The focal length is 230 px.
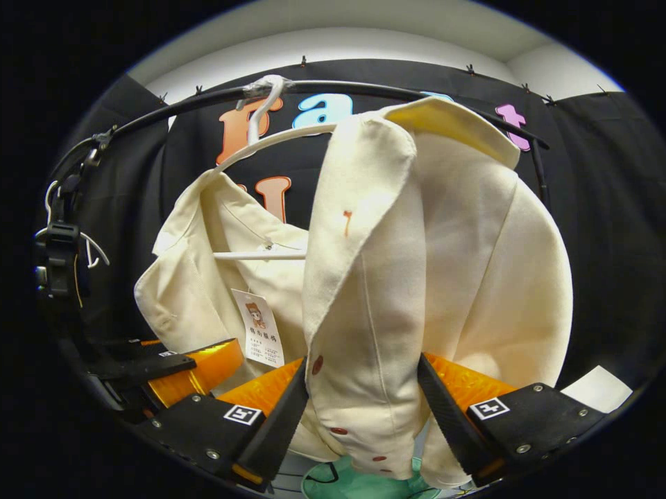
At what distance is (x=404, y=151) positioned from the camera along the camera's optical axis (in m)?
0.075

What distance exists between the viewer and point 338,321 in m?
0.102

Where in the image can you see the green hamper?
(357, 485)

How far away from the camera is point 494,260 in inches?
3.65

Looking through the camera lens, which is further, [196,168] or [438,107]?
[196,168]

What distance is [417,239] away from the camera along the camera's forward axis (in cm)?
9.4

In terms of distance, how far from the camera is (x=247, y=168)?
743 mm

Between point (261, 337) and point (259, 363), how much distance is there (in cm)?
4.5

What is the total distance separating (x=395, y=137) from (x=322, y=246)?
0.062m

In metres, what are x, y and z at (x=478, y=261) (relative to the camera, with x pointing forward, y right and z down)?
(0.096, 0.074, 0.007)

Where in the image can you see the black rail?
[191, 104]

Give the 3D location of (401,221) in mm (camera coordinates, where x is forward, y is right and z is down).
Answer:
(91, 29, -14)

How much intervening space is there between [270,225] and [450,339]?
199 mm

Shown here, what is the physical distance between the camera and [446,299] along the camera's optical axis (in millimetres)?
106

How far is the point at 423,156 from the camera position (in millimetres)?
93

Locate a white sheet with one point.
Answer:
(596,388)

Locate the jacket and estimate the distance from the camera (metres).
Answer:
(399, 277), 0.095 metres

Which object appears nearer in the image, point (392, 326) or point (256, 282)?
point (392, 326)

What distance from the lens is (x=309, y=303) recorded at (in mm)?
100

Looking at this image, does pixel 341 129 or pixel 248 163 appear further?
pixel 248 163

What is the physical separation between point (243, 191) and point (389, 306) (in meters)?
0.205
